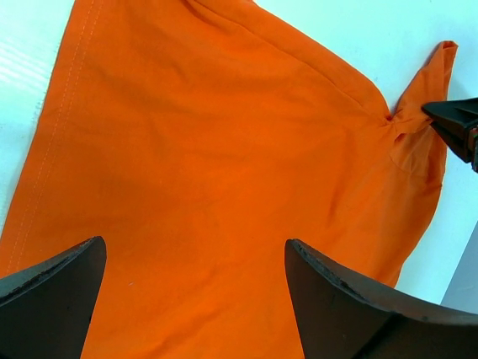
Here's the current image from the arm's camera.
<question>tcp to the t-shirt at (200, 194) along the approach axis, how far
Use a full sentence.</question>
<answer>The t-shirt at (200, 194) lies ahead of the gripper tips, along the gripper axis, by 5.2 in.</answer>
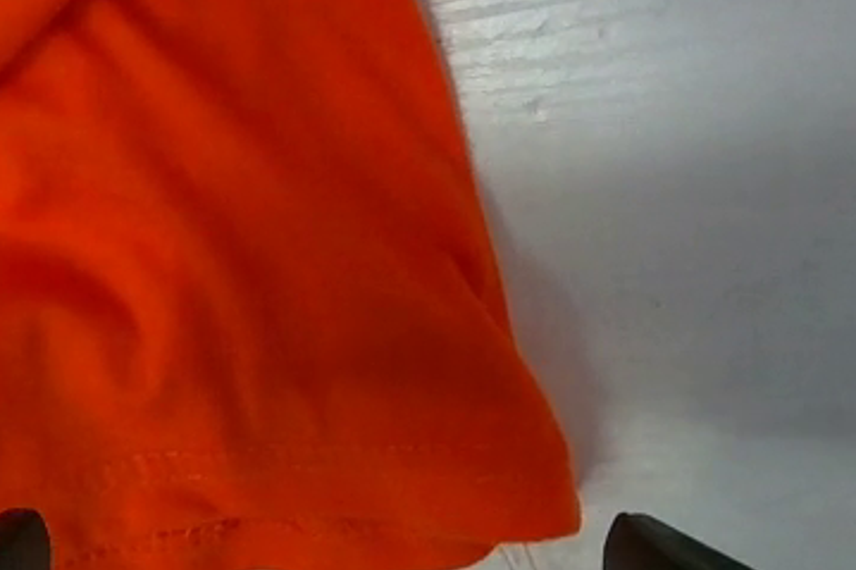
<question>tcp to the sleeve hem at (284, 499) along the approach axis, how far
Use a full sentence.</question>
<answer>The sleeve hem at (284, 499) lies ahead of the gripper tips, along the gripper axis, by 1.0 in.</answer>
